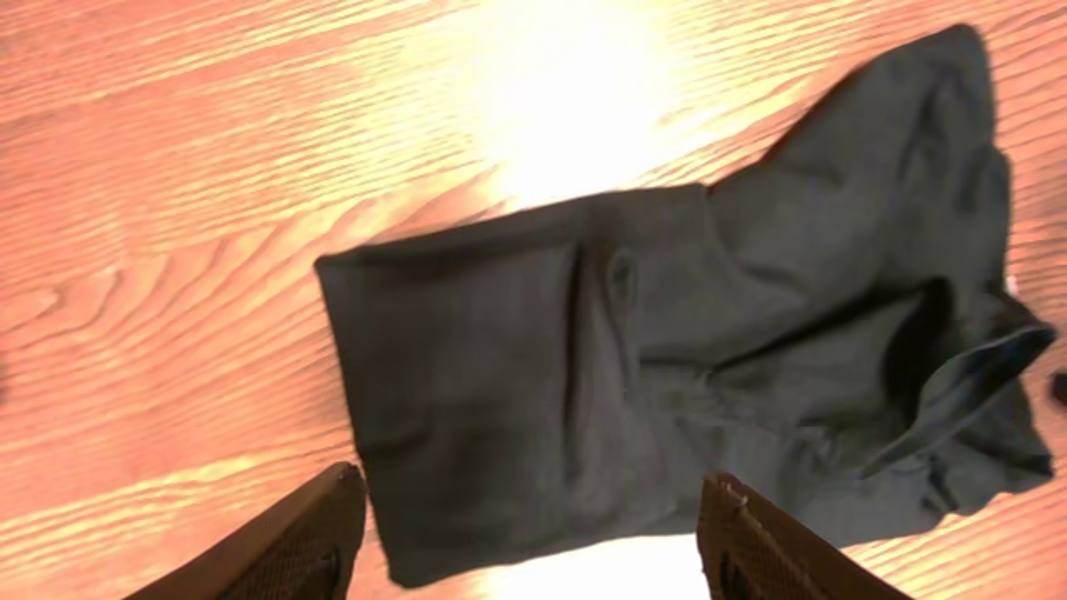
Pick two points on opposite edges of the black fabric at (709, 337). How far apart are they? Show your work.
True size ~ 39.8 cm
Edges: (355, 430), (1002, 262)
Size in pixels = sqrt((1002 - 355)**2 + (430 - 262)**2) = 668 px
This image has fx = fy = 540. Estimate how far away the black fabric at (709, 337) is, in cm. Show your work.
Distance = focal length * true size / size in pixels = 540 * 39.8 / 668 = 32.2 cm
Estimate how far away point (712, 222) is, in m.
0.319
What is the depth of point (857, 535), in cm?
32.3
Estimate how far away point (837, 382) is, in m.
0.292
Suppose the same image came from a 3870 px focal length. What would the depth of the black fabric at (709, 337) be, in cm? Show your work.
Distance = focal length * true size / size in pixels = 3870 * 39.8 / 668 = 230.6 cm
